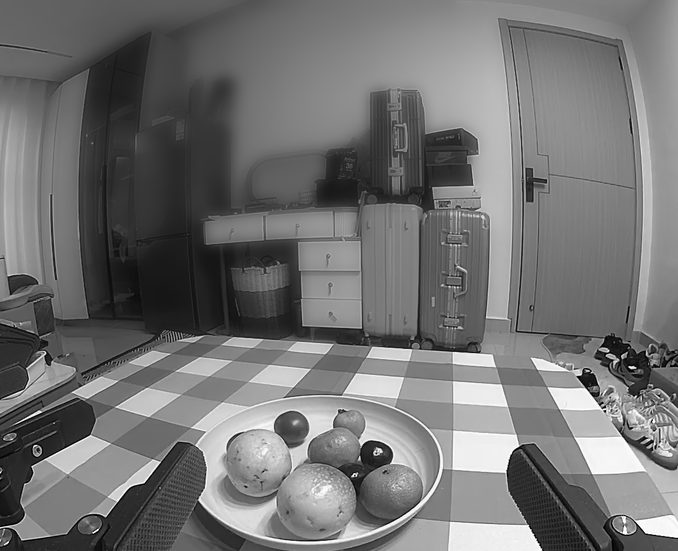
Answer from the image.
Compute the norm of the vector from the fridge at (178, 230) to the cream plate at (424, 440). About 2.46 m
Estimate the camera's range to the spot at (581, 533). About 0.05 m
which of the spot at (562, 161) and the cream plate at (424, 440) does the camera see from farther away The spot at (562, 161)
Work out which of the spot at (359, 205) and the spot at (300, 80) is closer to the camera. The spot at (359, 205)
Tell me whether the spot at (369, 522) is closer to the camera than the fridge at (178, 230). Yep
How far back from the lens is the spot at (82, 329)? About 2.79 m
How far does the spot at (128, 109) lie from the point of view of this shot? About 2.59 m
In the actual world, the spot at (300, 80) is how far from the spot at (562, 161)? About 2.01 m
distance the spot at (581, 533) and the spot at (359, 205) About 2.16 m
